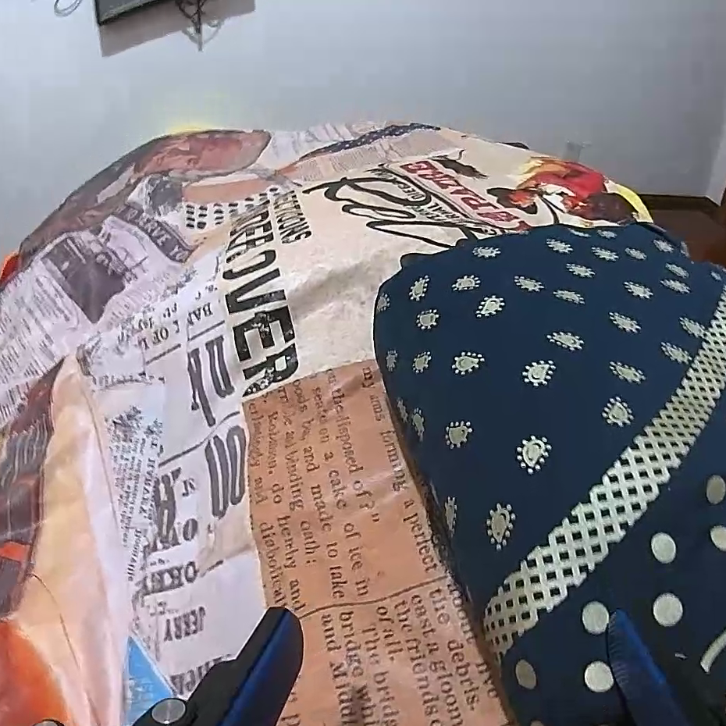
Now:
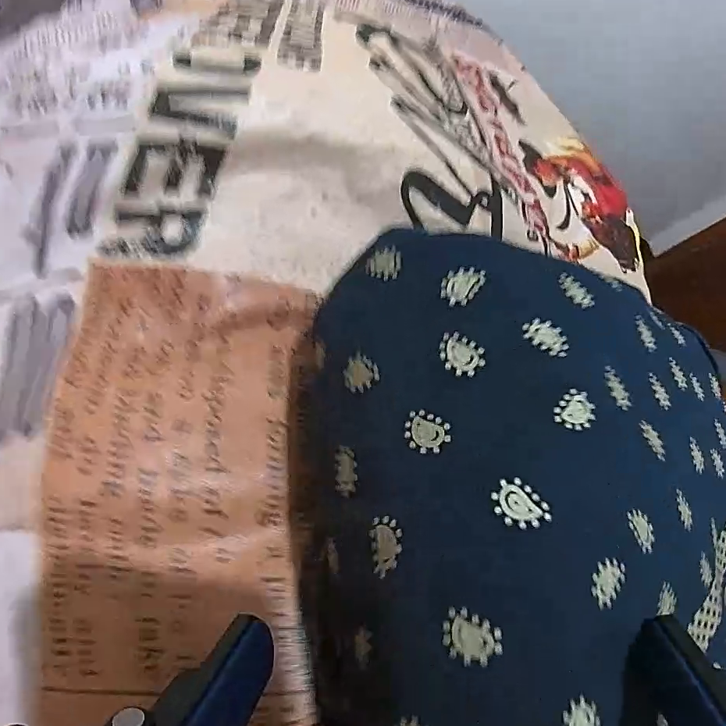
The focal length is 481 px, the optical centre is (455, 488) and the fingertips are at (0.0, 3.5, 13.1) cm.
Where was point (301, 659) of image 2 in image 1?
[438, 557]
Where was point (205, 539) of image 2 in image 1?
[362, 511]
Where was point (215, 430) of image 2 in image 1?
[349, 450]
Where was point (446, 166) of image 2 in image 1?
[425, 241]
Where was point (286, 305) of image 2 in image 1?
[369, 372]
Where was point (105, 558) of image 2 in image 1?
[302, 544]
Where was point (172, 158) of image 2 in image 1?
[258, 327]
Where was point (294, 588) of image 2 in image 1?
[424, 516]
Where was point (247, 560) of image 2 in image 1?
[391, 513]
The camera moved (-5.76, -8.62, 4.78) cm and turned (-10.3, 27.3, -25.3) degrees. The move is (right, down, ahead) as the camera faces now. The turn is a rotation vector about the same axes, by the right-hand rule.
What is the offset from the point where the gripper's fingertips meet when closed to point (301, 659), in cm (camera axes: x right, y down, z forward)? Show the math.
In image 1: (438, 557)
Lens distortion: significant, but it mostly cancels in the depth
Corrected for the turn = (438, 557) rotated by (10.3, -27.3, 25.3) degrees = (180, 403)
Disparity in y = 403 - 659 = -256 px
Pixels from centre = 403 - 488 = -85 px
Depth = (focal length · move down - pixels from centre · move ahead) / disparity = (481 · (-8.62) - (-85) · 4.78) / (-256) = (-4146.22 - (-406.3)) / (-256) = -3739.92 / (-256) = 14.6 cm
Right of the camera ≈ -5.1 cm
Down from the camera ≈ 5.6 cm
Offset = (right, down, depth) - fingertips = (-5.1, 5.6, 14.6) - (0.0, 3.5, 13.1) = (-5.1, 2.1, 1.5) cm
Between the fingers? no
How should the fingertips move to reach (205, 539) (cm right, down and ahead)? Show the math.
In image 1: (362, 511)
Lens distortion: significant, but it mostly cancels in the depth
Corrected for the turn = (362, 511) rotated by (10.3, -27.3, 25.3) degrees = (101, 307)
Disparity in y = 307 - 539 = -232 px
Pixels from centre = 307 - 488 = -181 px
Depth = (focal length · move down - pixels from centre · move ahead) / disparity = (481 · (-8.62) - (-181) · 4.78) / (-232) = (-4146.22 - (-865.18)) / (-232) = -3281.04 / (-232) = 14.1 cm
Right of the camera ≈ -8.1 cm
Down from the camera ≈ 1.7 cm
Offset = (right, down, depth) - fingertips = (-8.1, 1.7, 14.1) - (0.0, 3.5, 13.1) = (-8.1, -1.8, 1.0) cm
Between the fingers? no
